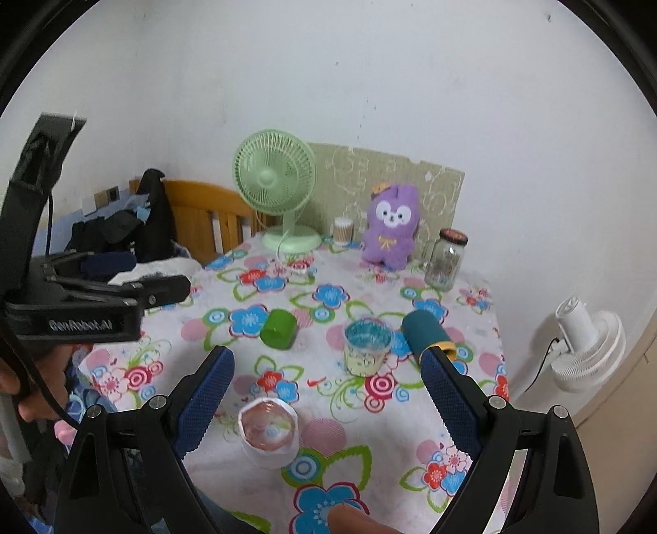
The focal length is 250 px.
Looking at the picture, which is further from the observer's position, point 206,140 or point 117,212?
point 117,212

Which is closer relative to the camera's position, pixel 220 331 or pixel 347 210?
pixel 220 331

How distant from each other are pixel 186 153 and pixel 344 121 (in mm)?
685

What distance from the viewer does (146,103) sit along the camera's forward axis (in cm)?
77.8

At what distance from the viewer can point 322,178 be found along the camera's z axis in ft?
2.360

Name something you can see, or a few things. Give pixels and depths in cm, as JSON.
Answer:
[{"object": "green cup", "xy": [279, 329], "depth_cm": 37.9}]

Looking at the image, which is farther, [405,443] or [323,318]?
[323,318]

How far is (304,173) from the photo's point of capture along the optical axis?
1.761 feet

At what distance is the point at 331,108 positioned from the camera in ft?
1.956

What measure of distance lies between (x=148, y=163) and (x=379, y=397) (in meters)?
1.402

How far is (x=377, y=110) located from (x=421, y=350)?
1.958ft

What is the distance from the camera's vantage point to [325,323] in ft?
1.521

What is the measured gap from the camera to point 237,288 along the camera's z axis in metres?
0.531

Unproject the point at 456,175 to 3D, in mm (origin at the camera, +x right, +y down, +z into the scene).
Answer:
(344, -280, 567)

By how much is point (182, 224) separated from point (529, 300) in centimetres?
140.6

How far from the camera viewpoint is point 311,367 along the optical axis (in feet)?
1.240

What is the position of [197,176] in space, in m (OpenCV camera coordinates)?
(-0.530, -0.427, 0.876)

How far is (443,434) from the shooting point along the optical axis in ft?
0.918
